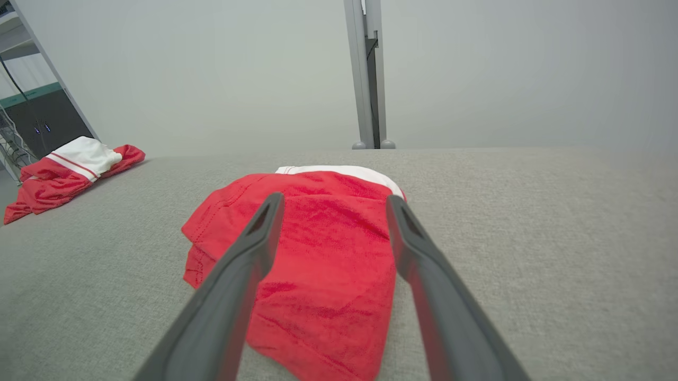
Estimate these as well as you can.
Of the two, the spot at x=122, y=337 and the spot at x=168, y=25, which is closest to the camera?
The spot at x=122, y=337.

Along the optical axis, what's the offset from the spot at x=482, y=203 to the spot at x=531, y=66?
~27.3cm.

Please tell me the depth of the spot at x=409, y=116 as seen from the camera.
~64.6cm.

